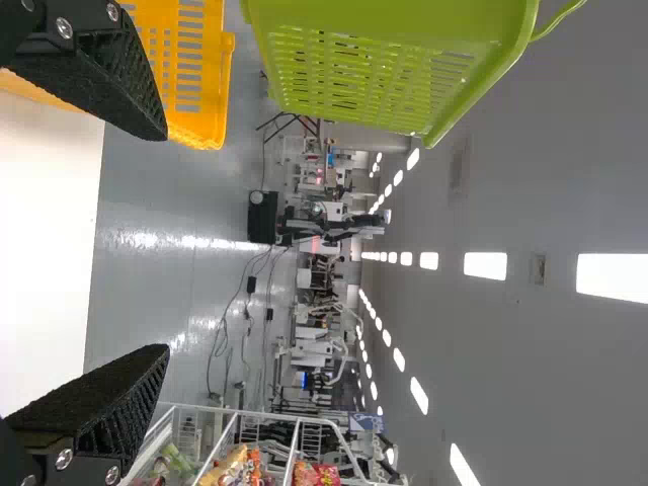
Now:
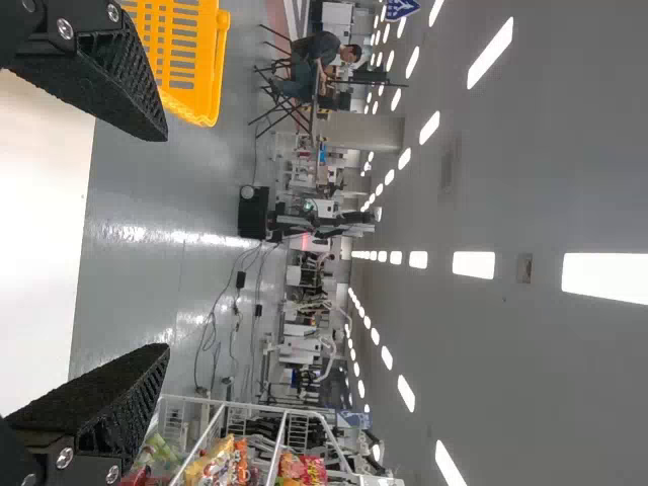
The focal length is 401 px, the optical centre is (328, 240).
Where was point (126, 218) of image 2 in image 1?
[137, 227]
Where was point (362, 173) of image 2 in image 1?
[371, 174]
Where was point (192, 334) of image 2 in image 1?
[205, 340]
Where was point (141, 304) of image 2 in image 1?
[153, 312]
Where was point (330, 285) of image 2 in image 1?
[341, 286]
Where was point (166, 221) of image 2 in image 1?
[177, 229]
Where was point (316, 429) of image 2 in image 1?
[329, 434]
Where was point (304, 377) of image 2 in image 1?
[316, 379]
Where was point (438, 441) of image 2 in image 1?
[453, 445]
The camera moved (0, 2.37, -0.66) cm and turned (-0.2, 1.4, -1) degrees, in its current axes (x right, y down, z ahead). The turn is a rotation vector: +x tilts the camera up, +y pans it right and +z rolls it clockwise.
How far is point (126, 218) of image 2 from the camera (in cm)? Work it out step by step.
Match in image 1: (137, 227)
Lens distortion: small
Corrected for the turn = (137, 227) rotated by (0.2, -1.4, 1) degrees = (125, 222)
Shift in y = 222 - 218 = 4 px, too small to triangulate
Depth: about 203.8 cm
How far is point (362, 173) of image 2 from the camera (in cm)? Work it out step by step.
Match in image 1: (371, 174)
Lens distortion: small
Corrected for the turn = (371, 174) rotated by (0.2, -1.4, 1) degrees = (362, 173)
Shift in x = 362 - 362 = 0 px, too small to triangulate
Depth: about 924.2 cm
